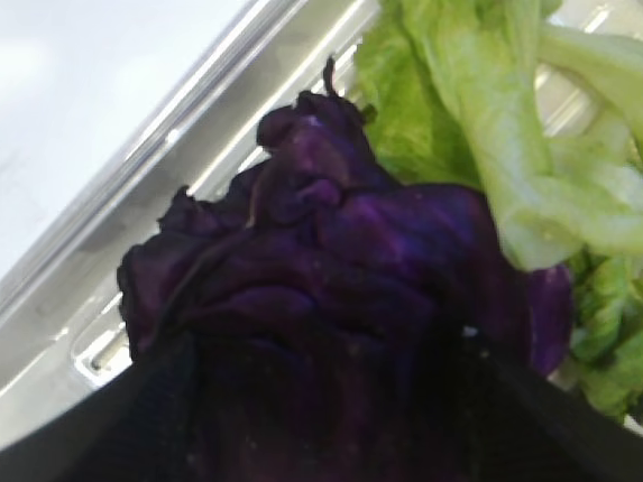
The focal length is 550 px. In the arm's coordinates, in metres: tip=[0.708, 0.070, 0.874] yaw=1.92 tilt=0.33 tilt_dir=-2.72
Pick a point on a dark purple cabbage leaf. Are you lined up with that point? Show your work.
Dark purple cabbage leaf: pixel (329, 280)
Going straight down, the gripper lands at: (323, 370)
Gap right in the picture ≈ 0.002 m
Gap up in the picture ≈ 0.022 m
Picture right, in the arm's axes = (cos(yaw), sin(yaw)) = (cos(1.92), sin(1.92)) = (-0.342, 0.940)
Picture up, in the arm's axes = (-sin(yaw), cos(yaw)) = (-0.940, -0.342)
Move = gap right × picture right + gap up × picture up = 0.002 × (-0.342, 0.940) + 0.022 × (-0.940, -0.342) = (-0.021, -0.006) m
Goal = tip + move = (0.708, 0.070) + (-0.021, -0.006) = (0.687, 0.064) m
Distance to move = √((-0.021)² + (-0.006)²) = 0.022 m
Lined up (within 0.02 m)? 0.022 ≥ 0.02, so no
